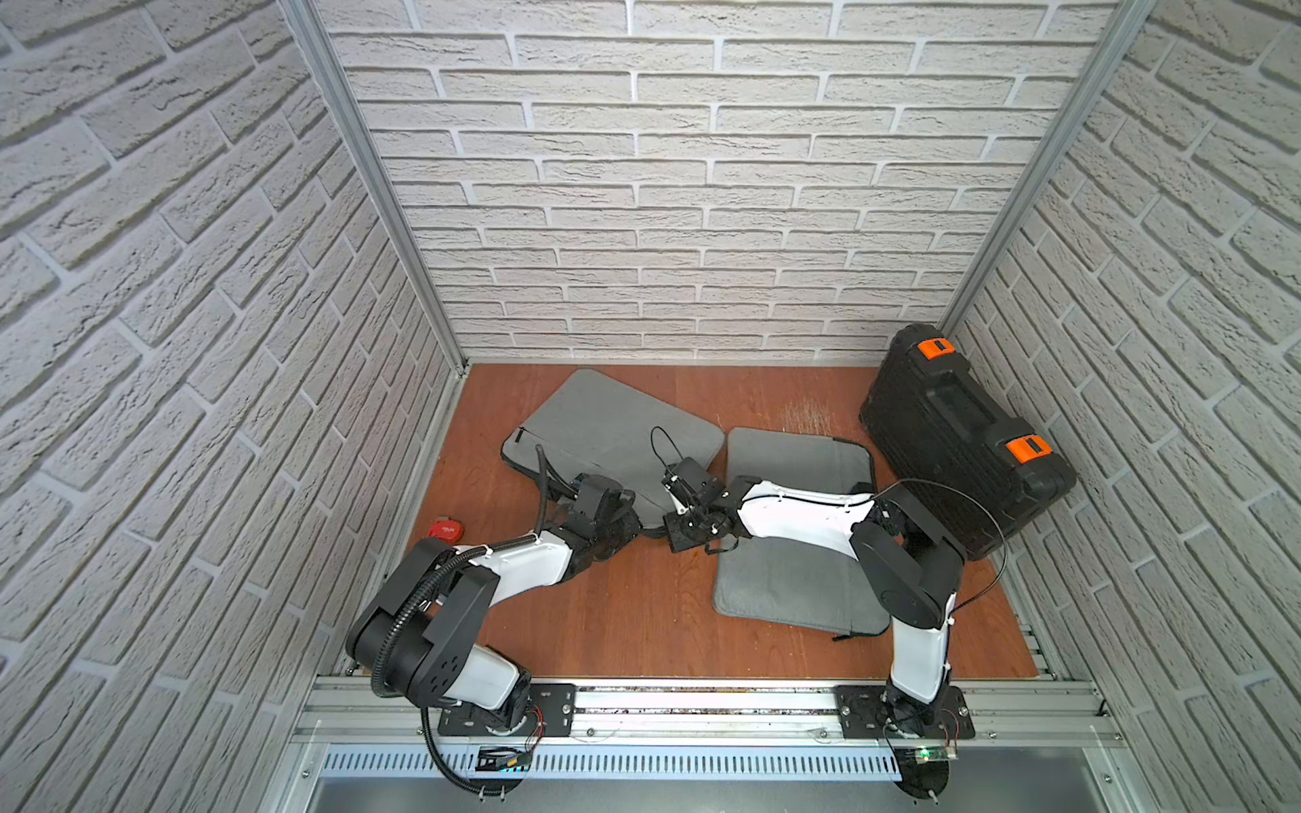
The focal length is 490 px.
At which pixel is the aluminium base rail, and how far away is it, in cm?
(613, 712), 76.5 cm
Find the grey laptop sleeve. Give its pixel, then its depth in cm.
(822, 589), 84.6 cm
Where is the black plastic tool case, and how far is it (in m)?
(930, 420), 0.877 m
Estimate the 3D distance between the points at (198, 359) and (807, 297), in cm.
105.0
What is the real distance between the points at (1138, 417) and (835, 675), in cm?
58.8
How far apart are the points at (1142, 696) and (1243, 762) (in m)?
0.125
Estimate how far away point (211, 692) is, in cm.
59.7
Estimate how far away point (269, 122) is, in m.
0.668
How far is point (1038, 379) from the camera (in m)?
0.890
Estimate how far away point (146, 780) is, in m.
0.526
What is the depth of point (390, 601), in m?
0.461
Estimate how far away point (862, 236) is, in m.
1.010
